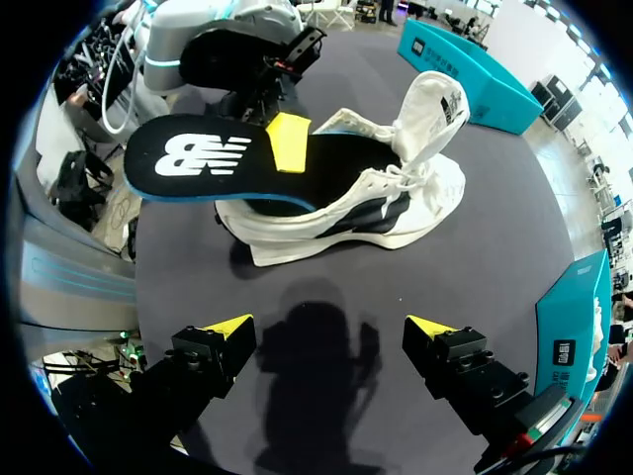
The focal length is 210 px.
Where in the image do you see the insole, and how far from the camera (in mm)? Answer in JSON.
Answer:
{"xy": [228, 158], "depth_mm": 96}

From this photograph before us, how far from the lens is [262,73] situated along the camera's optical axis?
0.394 feet

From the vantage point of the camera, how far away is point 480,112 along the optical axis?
29.9 cm

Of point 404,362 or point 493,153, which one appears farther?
point 493,153

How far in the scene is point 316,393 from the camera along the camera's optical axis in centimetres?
19.0

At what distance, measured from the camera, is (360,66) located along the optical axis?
36.6 cm

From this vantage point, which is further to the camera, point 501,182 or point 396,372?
point 501,182

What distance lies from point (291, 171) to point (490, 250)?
0.303 m

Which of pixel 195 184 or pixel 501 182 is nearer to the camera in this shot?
pixel 195 184

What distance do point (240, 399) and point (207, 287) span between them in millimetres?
144

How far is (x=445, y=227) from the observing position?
25.5cm

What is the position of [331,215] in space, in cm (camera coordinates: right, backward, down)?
(0.1, -14.9, -2.0)

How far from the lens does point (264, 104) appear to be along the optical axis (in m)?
0.131

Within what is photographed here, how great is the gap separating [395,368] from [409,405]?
0.063 metres

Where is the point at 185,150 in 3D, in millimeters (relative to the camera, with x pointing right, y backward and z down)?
(-71, -77, -46)

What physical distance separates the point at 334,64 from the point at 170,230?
489mm

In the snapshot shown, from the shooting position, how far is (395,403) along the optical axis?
0.618 feet

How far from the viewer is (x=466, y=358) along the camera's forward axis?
60mm
